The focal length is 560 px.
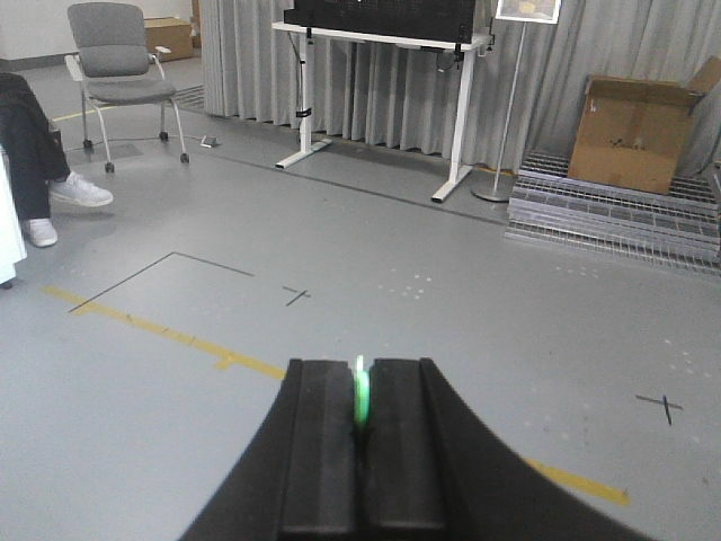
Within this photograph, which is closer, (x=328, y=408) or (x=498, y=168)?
(x=328, y=408)

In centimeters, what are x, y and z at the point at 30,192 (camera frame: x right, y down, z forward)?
(-134.4, -25.2, 229.8)

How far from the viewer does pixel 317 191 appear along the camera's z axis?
311.6cm

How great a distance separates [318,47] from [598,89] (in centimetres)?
188.8

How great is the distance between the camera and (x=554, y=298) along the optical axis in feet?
7.332

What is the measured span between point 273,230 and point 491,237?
3.455 ft

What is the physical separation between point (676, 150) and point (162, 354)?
2448 millimetres

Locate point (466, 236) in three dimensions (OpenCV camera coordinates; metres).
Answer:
(0.523, -0.084, 2.697)

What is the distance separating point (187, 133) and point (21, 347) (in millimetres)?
2437

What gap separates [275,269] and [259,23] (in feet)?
7.662

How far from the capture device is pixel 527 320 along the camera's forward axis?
207.7 cm

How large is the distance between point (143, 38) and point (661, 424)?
329.3 centimetres

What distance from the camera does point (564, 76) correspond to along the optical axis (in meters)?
3.287

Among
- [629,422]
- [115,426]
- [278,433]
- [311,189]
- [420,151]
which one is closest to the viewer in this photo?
[278,433]

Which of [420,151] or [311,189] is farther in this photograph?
[420,151]

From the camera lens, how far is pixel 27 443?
1439 millimetres

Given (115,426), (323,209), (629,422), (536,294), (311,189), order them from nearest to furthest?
(115,426) < (629,422) < (536,294) < (323,209) < (311,189)

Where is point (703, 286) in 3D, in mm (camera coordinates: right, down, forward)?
(1468, 142, 2389)

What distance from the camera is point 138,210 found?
2745 millimetres

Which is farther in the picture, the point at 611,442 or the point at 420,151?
the point at 420,151

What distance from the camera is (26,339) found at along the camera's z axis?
1813mm

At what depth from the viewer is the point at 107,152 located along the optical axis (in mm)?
3255

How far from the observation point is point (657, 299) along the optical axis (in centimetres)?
227.2
